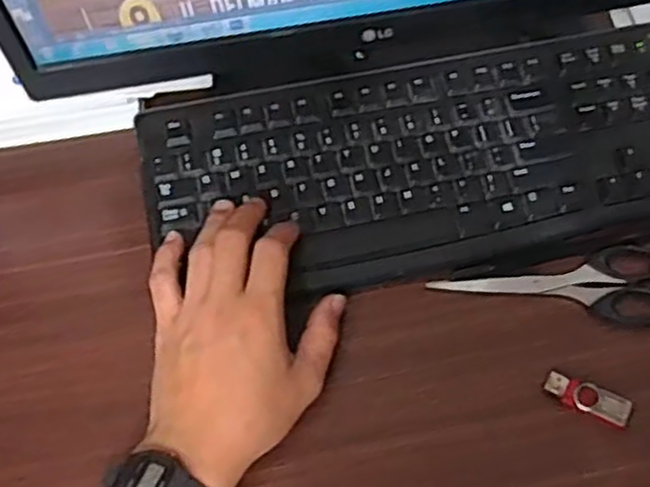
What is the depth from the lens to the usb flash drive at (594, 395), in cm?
43.9
